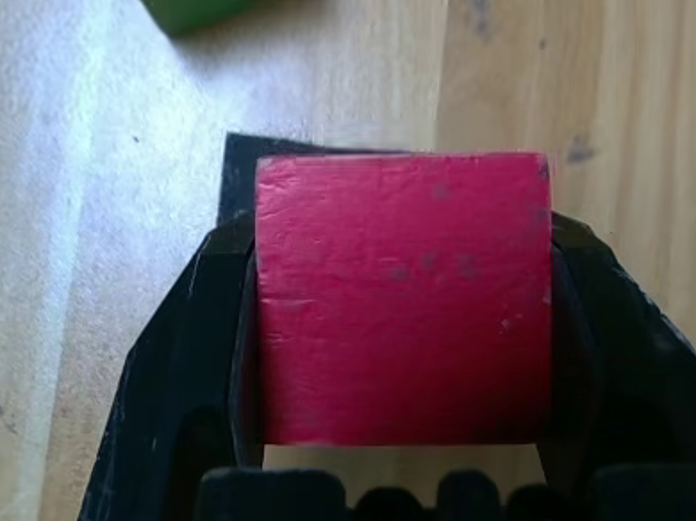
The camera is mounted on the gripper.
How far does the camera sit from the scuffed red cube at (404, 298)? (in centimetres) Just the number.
9.5

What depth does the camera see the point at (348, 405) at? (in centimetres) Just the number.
9.6

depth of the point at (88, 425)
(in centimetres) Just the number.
15.6

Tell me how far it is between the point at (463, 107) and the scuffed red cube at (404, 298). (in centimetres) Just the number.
8.1

